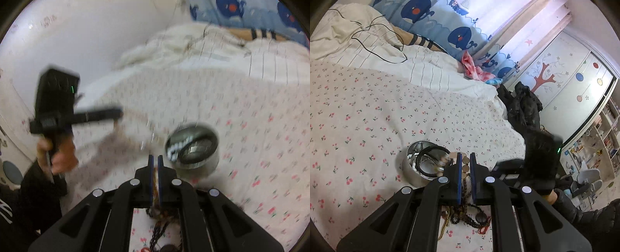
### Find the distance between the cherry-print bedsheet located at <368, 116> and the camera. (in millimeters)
about 216 mm

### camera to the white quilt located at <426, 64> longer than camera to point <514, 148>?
nope

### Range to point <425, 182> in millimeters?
about 198 mm

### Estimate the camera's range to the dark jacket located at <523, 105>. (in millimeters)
about 961 mm

